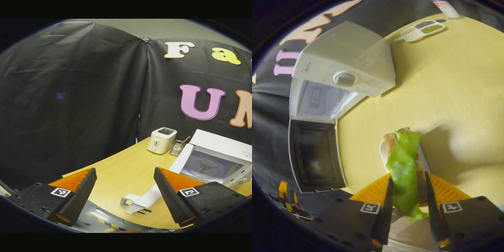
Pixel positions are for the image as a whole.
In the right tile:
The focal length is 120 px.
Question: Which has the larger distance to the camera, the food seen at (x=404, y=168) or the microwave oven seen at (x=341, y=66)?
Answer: the microwave oven

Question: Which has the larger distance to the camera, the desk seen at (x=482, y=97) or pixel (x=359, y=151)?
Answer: pixel (x=359, y=151)

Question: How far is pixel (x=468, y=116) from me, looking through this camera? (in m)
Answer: approximately 0.148 m

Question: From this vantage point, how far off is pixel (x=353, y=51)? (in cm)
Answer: approximately 17.8 cm

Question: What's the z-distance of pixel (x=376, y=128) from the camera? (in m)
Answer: approximately 0.328 m

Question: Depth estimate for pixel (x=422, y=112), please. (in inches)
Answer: approximately 8.8 in

